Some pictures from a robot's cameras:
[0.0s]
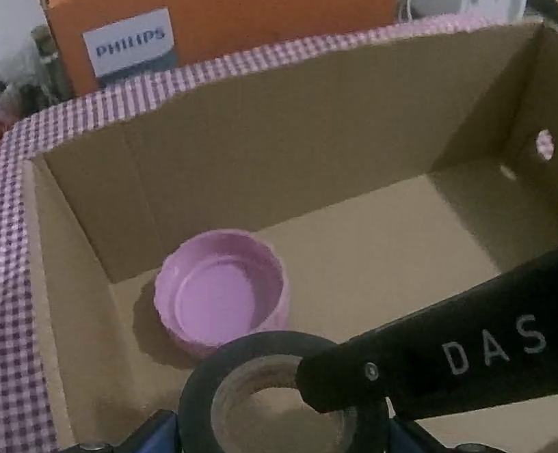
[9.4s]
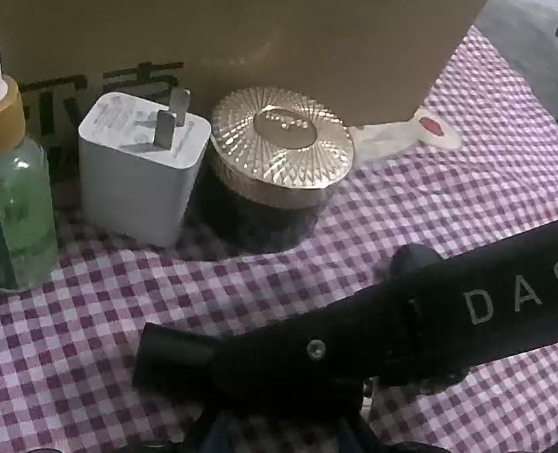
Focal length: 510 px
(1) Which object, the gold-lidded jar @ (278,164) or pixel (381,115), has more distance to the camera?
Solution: pixel (381,115)
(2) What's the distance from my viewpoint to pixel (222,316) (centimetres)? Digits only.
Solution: 18.5
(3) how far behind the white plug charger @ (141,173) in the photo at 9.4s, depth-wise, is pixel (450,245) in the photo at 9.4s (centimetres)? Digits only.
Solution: 7.7
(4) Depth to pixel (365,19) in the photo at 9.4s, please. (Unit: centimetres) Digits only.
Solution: 20.7
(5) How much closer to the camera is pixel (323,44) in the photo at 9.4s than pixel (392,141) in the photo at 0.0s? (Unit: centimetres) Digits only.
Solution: 9.9
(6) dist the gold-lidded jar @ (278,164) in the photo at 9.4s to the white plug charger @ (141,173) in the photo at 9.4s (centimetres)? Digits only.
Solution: 4.7
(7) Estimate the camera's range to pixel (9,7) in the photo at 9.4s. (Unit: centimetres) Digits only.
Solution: 12.8
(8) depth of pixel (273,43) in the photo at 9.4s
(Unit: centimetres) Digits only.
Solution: 19.6
